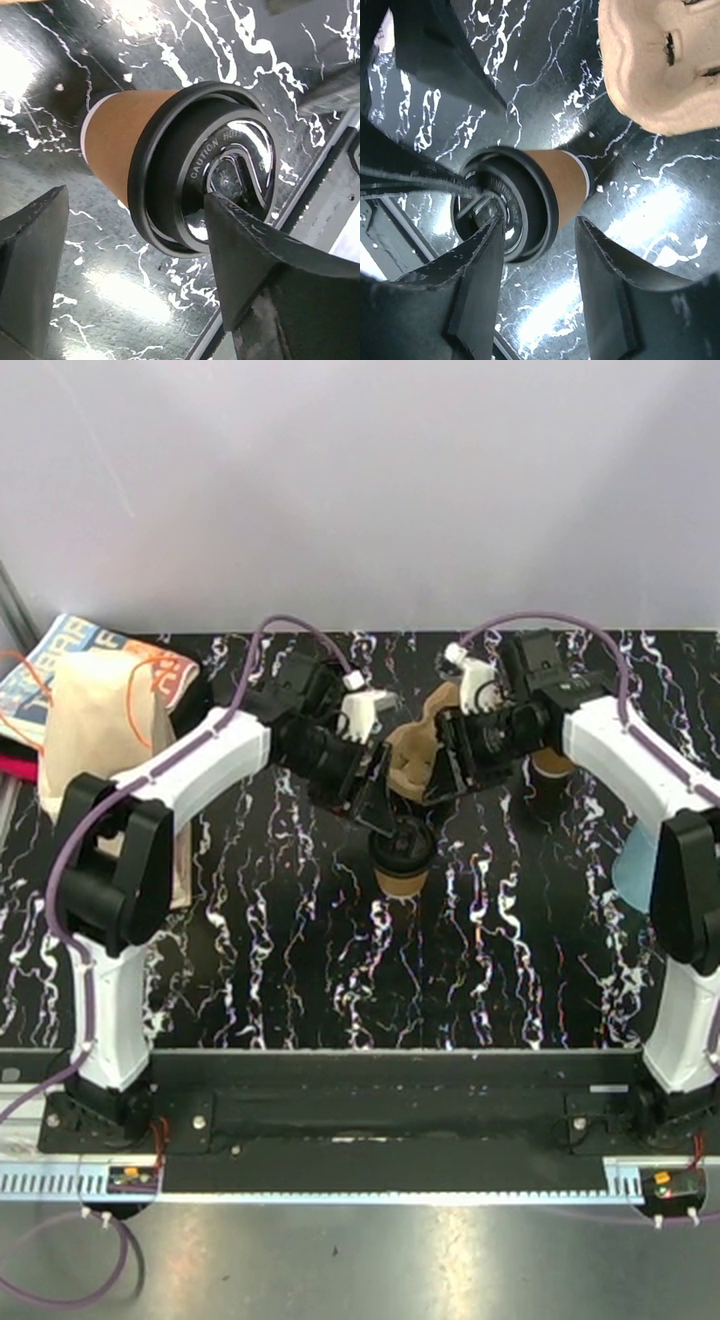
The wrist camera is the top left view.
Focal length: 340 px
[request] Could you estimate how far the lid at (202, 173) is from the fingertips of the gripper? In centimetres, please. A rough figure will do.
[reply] 3cm
